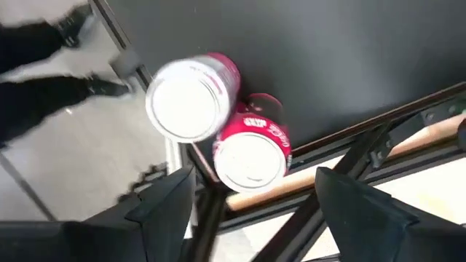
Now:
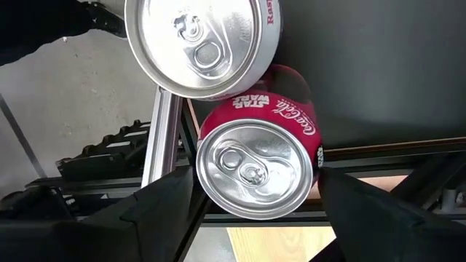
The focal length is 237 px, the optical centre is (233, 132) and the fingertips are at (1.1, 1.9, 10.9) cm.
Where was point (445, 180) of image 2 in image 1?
[370, 146]
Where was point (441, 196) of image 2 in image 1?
[370, 158]
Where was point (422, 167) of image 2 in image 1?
[357, 143]
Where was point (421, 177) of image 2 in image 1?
[353, 152]
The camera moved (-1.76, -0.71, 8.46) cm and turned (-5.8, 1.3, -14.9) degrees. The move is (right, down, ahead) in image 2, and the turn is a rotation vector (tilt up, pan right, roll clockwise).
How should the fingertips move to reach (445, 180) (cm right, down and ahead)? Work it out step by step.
Same point in image 1: (370, 146)
Lens distortion: small
Without the rotation = (370, 146) rotated by (5.8, -1.3, 14.9) degrees = (357, 156)
Disparity in x = 357 - 445 = -88 px
Pixels from centre = 357 - 233 = 124 px
Depth = (focal length * move right - pixels from centre * move ahead) / disparity = (237 * (-1.76) - 124 * 8.46) / (-88) = (-417.12 - 1049.04) / (-88) = -1466.16 / (-88) = 16.7 cm
Right of the camera: about 15.2 cm
Down from the camera: about 3.4 cm
Offset = (right, down, depth) - fingertips = (15.2, 3.4, 16.7) - (1.1, 1.9, 10.9) = (14.1, 1.5, 5.8) cm
Is that point where the fingertips would close? no
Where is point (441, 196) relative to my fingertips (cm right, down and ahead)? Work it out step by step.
Same point in image 1: (370, 158)
Lens distortion: small
Without the rotation = (370, 158) rotated by (5.8, -1.3, 14.9) degrees = (353, 167)
Disparity in x = 353 - 441 = -88 px
Pixels from centre = 353 - 233 = 120 px
Depth = (focal length * move right - pixels from centre * move ahead) / disparity = (237 * (-1.76) - 120 * 8.46) / (-88) = (-417.12 - 1015.2) / (-88) = -1432.32 / (-88) = 16.3 cm
Right of the camera: about 14.5 cm
Down from the camera: about 4.5 cm
Offset = (right, down, depth) - fingertips = (14.5, 4.5, 16.3) - (1.1, 1.9, 10.9) = (13.4, 2.6, 5.4) cm
Is that point where the fingertips would close? no
